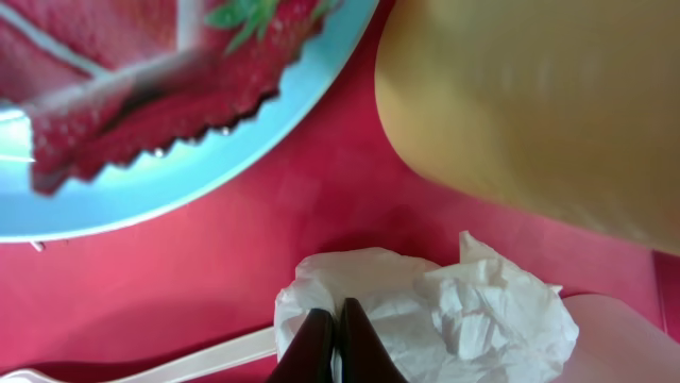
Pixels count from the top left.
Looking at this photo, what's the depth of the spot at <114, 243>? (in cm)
10.4 cm
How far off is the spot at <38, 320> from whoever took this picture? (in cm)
10.8 cm
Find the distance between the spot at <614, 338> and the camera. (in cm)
11.6 cm
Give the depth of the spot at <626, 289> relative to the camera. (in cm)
14.3 cm
